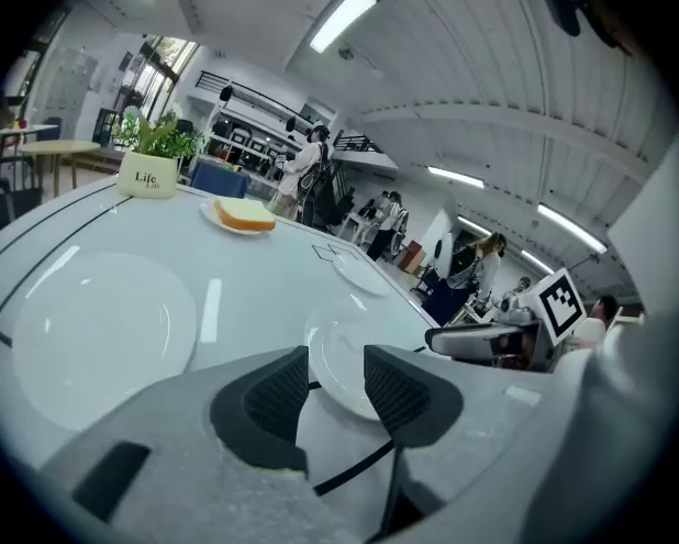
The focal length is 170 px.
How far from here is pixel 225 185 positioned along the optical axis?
164.4 cm

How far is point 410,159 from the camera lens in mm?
3760

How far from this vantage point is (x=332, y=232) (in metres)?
4.14

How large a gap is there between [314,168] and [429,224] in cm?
453.1

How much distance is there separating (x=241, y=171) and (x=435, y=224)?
17.665ft

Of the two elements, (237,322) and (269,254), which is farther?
(269,254)

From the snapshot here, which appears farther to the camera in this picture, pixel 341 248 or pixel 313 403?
pixel 341 248

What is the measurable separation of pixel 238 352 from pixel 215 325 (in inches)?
1.25

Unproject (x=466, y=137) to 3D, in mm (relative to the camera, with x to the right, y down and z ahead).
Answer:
(2019, -2083, 1776)

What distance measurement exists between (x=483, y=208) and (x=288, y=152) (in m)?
5.25

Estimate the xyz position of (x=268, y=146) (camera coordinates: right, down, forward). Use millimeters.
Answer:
(-1199, -2122, 2259)

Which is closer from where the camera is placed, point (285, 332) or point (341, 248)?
point (285, 332)

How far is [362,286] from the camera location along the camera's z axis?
1.094 ft

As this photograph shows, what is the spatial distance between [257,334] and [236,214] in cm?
22.0

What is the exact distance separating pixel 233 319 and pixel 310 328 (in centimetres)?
7.8

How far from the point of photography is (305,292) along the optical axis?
231 mm

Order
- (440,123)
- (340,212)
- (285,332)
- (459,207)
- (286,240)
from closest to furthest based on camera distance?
(285,332) < (286,240) < (440,123) < (340,212) < (459,207)

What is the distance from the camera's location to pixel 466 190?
3471 millimetres

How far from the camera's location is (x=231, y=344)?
115 mm

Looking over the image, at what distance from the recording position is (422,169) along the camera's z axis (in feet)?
12.84

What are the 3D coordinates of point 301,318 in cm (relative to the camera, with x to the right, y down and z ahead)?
(-4.3, 5.3, 18.5)

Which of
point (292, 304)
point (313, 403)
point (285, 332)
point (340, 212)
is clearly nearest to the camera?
point (313, 403)

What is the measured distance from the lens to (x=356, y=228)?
3600mm
